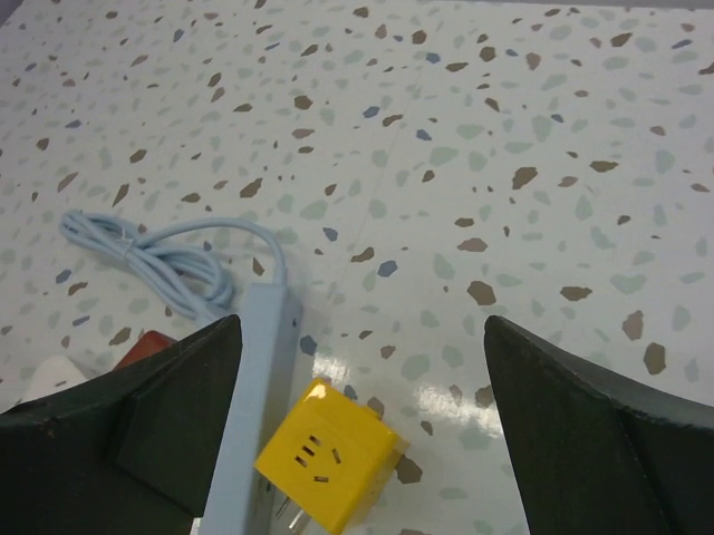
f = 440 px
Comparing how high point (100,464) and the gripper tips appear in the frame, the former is lower.
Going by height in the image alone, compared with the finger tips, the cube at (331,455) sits lower.
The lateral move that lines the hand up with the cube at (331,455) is 16 mm left.
